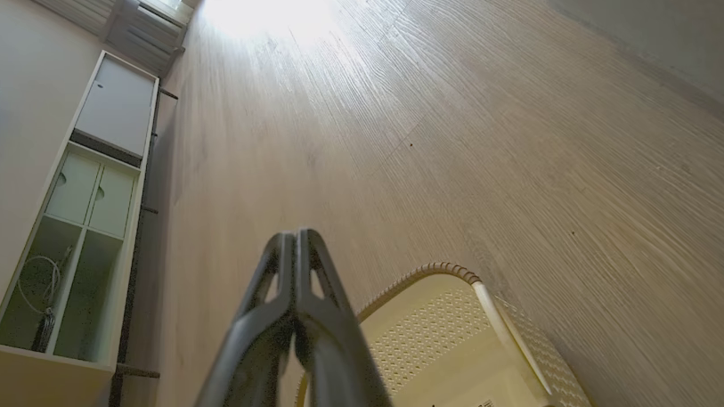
Point x=90, y=94 appears at a camera distance of 1.98 metres.
The low open cabinet at x=70, y=254 appears at a camera distance of 1.46 metres.
Point x=32, y=44 appears at a camera distance of 2.48 metres.
